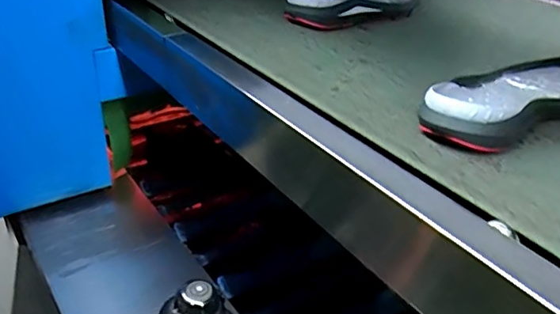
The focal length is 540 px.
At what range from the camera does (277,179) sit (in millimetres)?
692

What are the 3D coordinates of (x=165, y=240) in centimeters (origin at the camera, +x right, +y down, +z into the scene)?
(-21.9, 16.1, 104.7)

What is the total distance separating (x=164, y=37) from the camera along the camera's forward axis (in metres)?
0.803

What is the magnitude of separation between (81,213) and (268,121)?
59.4 cm

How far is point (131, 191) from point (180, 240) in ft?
0.522

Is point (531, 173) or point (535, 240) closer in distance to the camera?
point (535, 240)

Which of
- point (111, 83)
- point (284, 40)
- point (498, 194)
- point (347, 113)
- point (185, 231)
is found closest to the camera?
point (498, 194)

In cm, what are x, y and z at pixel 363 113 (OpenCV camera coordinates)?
(9.3, -4.8, 59.6)

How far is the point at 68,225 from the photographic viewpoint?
1049mm

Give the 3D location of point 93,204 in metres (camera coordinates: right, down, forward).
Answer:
(-0.375, 0.096, 1.102)

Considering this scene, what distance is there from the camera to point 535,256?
423 millimetres

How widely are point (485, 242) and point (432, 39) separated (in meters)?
0.430

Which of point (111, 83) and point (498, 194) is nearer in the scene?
point (498, 194)

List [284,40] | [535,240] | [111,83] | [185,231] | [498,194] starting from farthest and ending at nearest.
[185,231], [111,83], [284,40], [498,194], [535,240]

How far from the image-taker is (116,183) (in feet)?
3.825

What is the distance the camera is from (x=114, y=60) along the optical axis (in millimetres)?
993

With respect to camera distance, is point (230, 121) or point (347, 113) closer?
point (347, 113)

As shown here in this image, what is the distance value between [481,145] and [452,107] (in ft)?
0.155

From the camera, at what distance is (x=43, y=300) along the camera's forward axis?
3.819 ft

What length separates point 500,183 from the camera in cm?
48.6

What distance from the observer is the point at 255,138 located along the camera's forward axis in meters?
0.681

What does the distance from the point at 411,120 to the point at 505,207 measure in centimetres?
17.0

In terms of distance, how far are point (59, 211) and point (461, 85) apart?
0.817 meters
